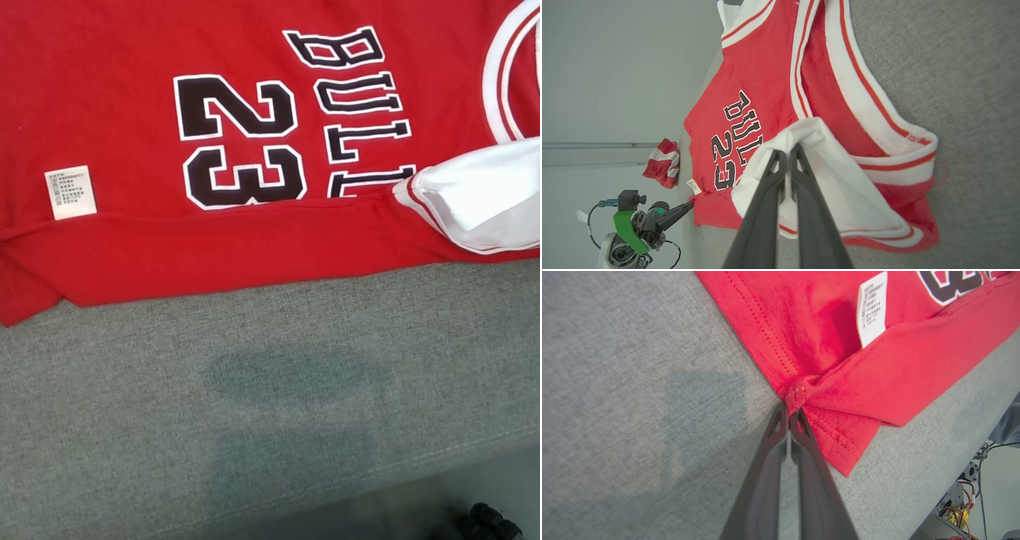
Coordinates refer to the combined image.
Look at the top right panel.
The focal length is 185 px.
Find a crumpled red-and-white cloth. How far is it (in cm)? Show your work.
Location: (663, 164)
Endpoints: (658, 181), (674, 141)
Apparent size = √((674 − 658)² + (181 − 141)²) = 43 px
Physical size ≈ 13.1 cm
Distance = focal length × physical size / apparent size = 185 × 13.1 / 43 = 56.4 cm
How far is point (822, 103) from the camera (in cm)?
14.8
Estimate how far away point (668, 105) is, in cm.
84.8
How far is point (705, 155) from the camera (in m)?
0.358
